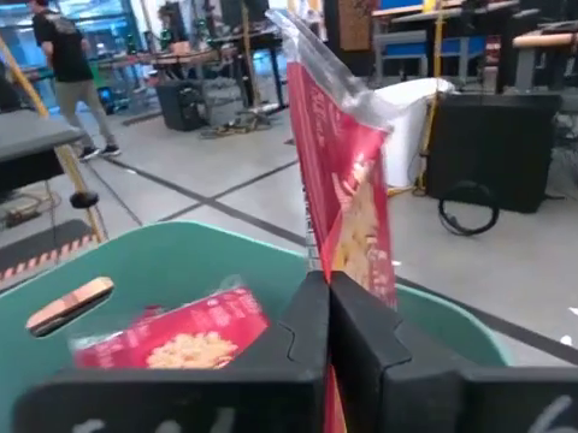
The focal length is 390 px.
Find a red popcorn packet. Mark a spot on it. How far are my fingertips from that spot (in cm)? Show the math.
Where the fingertips would meet: pixel (330, 284), depth ≈ 10.9 cm
Red popcorn packet: pixel (193, 337), depth ≈ 17.9 cm
Forward = object depth - fingertip depth = 17.9 - 10.9 = 7.0 cm
Right of the fingertips ≈ -5.6 cm
Down from the fingertips ≈ 3.6 cm
Distance = √(forward² + right² + down²) = √(7.0² + (-5.6)² + 3.6²) = 9.7 cm
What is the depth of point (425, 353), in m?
0.061
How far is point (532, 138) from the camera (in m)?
1.765
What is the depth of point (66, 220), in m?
2.788
